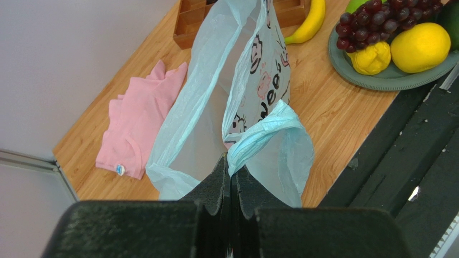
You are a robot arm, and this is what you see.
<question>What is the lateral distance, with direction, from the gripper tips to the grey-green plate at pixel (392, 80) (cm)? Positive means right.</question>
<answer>28.8</answer>
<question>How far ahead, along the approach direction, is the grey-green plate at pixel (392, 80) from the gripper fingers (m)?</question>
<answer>0.260</answer>
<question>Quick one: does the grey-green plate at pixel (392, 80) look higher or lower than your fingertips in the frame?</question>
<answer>higher</answer>
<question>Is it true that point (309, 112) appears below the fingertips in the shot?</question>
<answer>no</answer>
